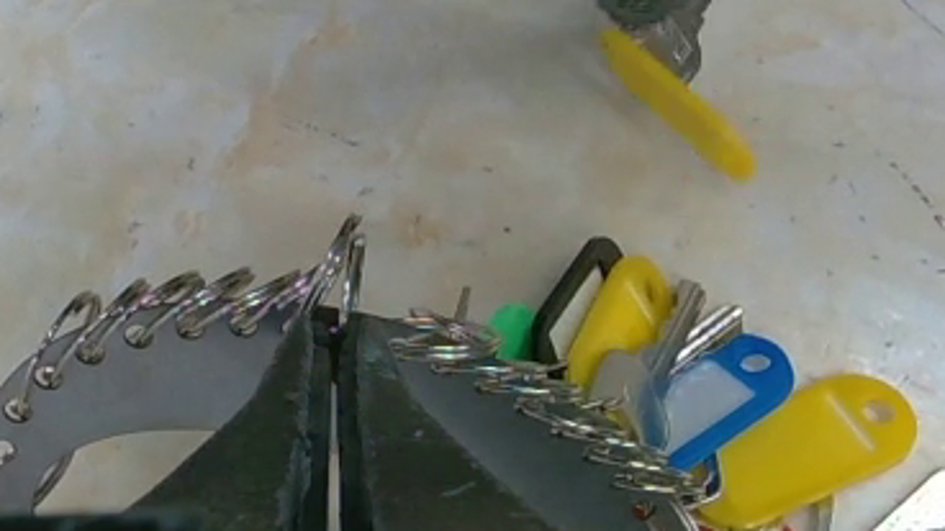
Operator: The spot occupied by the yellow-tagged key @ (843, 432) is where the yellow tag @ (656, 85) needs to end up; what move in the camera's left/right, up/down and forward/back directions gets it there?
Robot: right by 1.1 in; down by 2.9 in; back by 1.3 in
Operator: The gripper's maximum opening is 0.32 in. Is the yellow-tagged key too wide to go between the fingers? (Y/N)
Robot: Y
